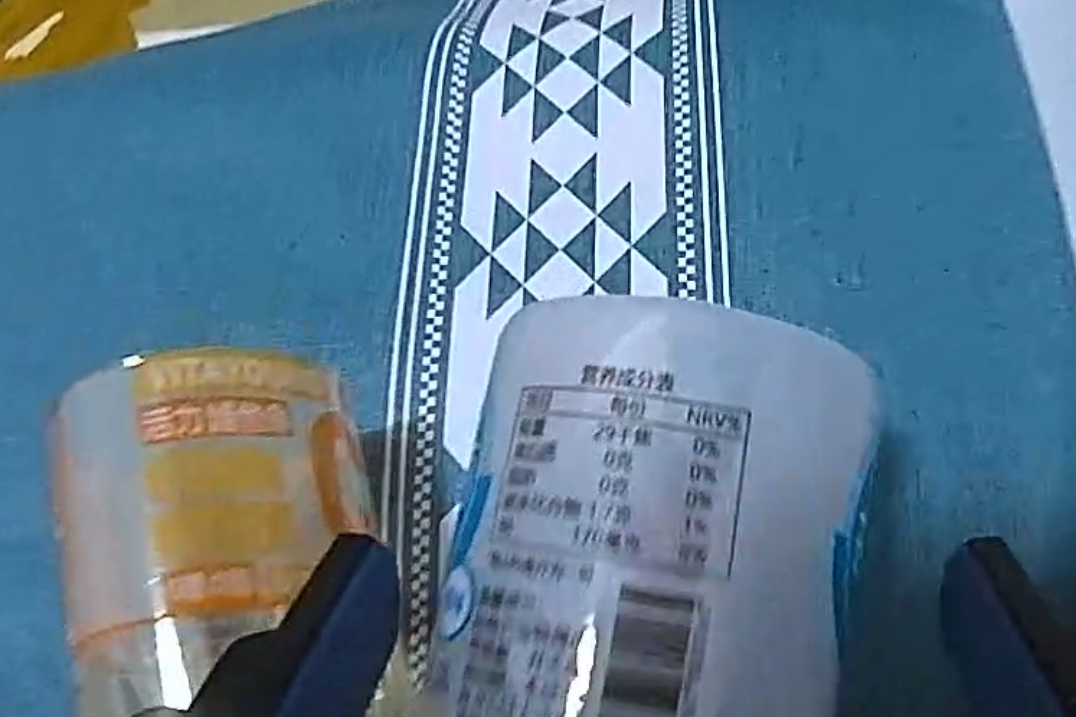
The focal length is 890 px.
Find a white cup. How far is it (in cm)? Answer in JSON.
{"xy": [647, 592], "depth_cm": 10.1}
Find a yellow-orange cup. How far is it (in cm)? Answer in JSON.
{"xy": [215, 534], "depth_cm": 11.2}
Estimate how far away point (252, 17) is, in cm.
46.8
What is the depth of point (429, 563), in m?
0.162
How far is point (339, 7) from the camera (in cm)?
23.0
